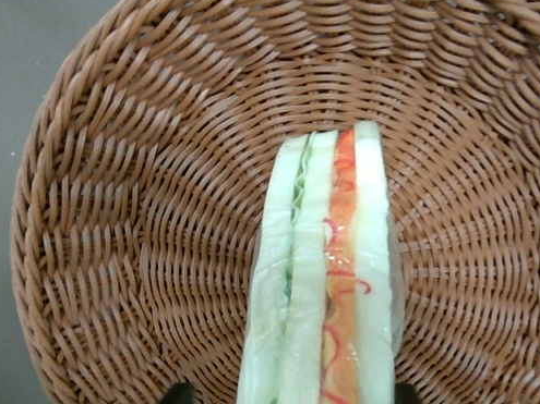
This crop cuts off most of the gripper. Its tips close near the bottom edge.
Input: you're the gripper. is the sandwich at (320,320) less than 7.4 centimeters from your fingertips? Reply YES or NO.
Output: YES
